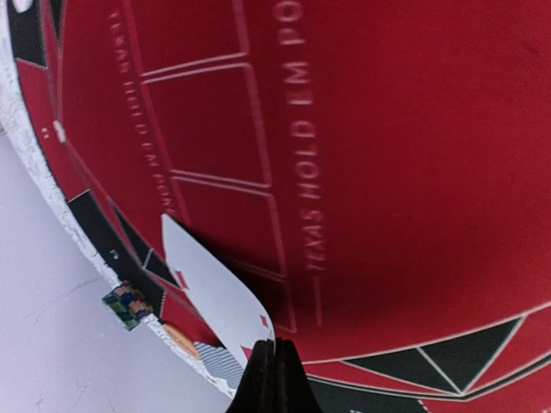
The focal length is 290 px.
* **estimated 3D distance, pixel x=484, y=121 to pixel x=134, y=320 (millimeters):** 268
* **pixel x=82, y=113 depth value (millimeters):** 125
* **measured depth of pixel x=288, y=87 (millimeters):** 63
